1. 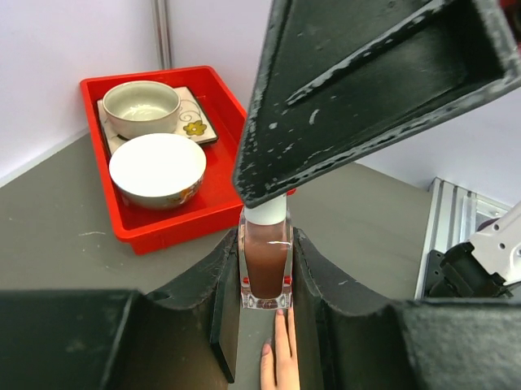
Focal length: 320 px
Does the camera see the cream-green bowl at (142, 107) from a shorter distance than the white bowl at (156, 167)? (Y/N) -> N.
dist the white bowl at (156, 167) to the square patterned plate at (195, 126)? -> Around 0.173 m.
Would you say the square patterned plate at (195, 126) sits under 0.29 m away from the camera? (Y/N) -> N.
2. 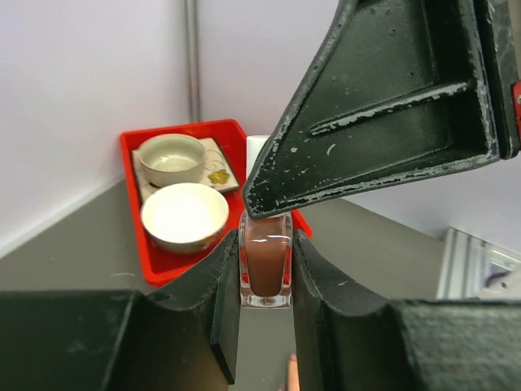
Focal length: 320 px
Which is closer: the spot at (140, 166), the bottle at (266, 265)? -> The bottle at (266, 265).
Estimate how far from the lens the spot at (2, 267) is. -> Around 0.552 m.
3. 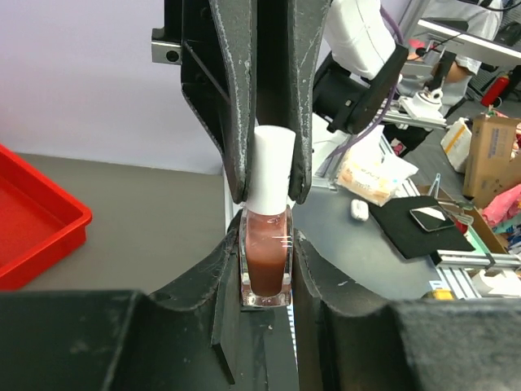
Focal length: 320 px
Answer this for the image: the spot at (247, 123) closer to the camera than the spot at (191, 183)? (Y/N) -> Y.
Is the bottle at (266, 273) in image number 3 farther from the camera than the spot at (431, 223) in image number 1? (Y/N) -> N.
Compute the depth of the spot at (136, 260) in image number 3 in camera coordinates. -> Around 0.591 m.
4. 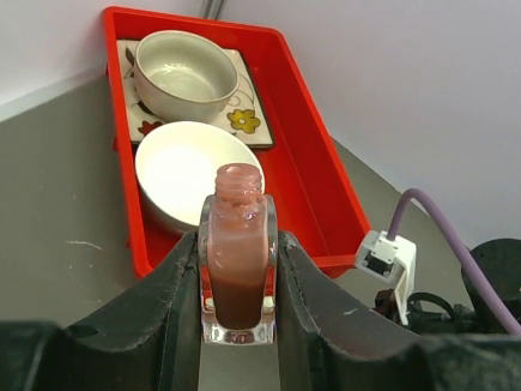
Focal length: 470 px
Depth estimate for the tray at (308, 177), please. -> Around 0.683 m.
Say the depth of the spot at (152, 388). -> Around 0.067 m.
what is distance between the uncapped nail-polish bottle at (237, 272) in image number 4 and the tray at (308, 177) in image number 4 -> Around 0.574 m.
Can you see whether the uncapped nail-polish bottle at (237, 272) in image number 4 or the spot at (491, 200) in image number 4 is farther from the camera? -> The spot at (491, 200) in image number 4.
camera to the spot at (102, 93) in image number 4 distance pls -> Around 0.664 m.
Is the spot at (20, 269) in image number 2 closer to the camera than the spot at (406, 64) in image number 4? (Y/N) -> Y.
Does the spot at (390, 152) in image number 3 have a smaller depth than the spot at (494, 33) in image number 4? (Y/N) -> N.
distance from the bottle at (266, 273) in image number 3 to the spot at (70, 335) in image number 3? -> Around 0.090 m.
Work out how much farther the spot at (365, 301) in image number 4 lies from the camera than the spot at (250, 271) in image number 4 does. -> Around 0.501 m.
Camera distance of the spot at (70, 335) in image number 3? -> Around 0.031 m.
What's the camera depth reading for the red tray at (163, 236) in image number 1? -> Around 0.474 m.
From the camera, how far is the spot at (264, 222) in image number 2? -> Around 0.121 m.
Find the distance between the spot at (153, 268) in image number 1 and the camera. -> Around 0.488 m.
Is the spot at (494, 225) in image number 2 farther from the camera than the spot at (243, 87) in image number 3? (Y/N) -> Y.
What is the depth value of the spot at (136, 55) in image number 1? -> Around 0.760 m.
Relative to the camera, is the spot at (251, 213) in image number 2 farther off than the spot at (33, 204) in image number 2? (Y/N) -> N.
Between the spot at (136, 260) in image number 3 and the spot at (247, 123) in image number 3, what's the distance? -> Around 0.554 m.
